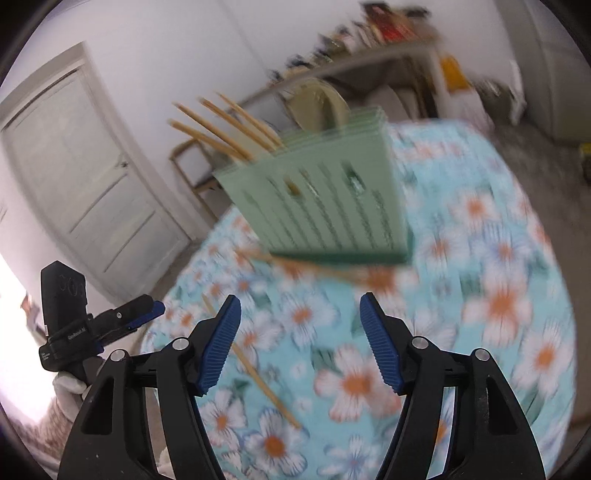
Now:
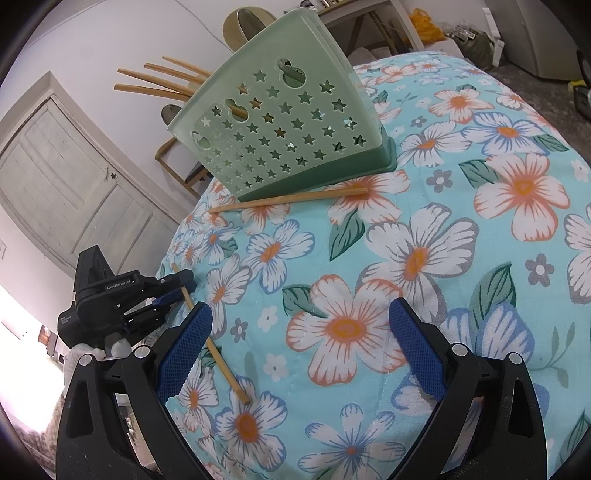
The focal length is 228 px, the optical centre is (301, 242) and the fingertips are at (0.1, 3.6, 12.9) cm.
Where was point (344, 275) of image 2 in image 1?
[360, 348]
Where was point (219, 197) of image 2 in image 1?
[245, 238]
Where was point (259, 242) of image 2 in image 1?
[290, 303]
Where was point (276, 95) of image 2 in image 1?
[332, 190]
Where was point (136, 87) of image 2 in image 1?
[191, 129]
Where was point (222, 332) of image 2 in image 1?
[254, 372]
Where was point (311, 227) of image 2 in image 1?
[338, 301]
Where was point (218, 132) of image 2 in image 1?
[268, 198]
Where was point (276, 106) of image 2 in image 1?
[329, 198]
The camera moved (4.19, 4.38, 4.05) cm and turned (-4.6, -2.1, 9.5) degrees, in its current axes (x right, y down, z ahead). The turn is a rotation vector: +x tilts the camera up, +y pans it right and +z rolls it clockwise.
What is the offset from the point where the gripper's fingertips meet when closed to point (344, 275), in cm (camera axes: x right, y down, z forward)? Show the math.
Match in image 1: (360, 348)
Lens distortion: too large to triangulate
Depth ~ 12.8 cm
Right of the camera = (x - centre x) * depth / focal length = (344 - 301) * 12.8 / 228 = 2.4 cm
Down from the camera = (y - centre y) * depth / focal length = (275 - 242) * 12.8 / 228 = 1.9 cm
Offset = (right, down, depth) - fingertips = (2.4, 1.9, 12.8) - (0.1, 3.6, 12.9) = (2.3, -1.7, -0.1) cm
Between the fingers? maybe
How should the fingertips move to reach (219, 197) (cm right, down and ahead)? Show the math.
Match in image 1: (245, 238)
Lens distortion: too large to triangulate
Depth ~ 30.9 cm
Right of the camera ~ -11.9 cm
Down from the camera ~ -6.6 cm
Offset = (right, down, depth) - fingertips = (-11.9, -6.6, 30.9) - (0.1, 3.6, 12.9) = (-12.0, -10.2, 18.0) cm
Between the fingers? no
